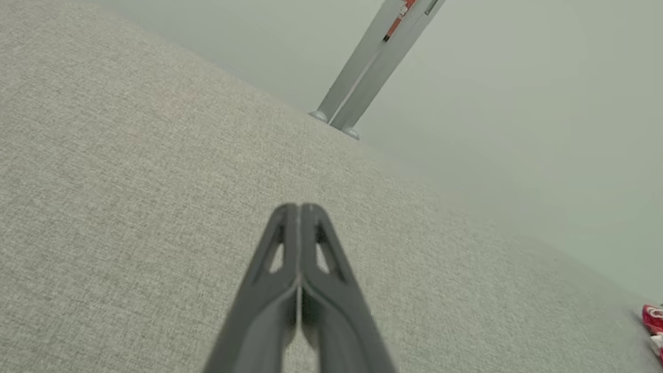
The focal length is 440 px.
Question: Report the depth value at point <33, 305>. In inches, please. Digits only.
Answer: 6.4

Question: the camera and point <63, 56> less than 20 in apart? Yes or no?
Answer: yes

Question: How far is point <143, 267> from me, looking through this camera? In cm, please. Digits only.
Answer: 20.2

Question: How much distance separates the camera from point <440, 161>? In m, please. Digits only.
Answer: 0.857

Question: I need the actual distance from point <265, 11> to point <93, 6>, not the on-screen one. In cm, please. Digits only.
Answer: 34.4

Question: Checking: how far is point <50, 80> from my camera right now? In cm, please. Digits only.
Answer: 26.3

